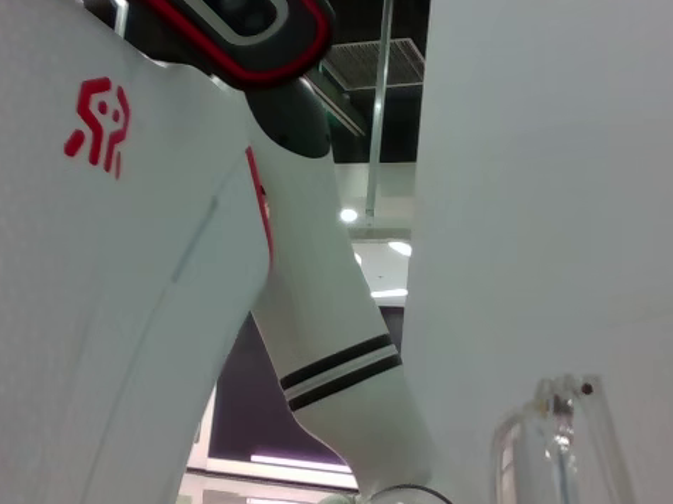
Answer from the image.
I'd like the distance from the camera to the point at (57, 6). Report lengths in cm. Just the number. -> 25.1
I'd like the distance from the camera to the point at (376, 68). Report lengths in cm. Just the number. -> 365.3
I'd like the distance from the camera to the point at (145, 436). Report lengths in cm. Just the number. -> 32.1
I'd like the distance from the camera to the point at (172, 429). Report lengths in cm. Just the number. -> 34.2
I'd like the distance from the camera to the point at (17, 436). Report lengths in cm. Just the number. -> 25.1
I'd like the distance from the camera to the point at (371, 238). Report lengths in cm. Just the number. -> 318.7
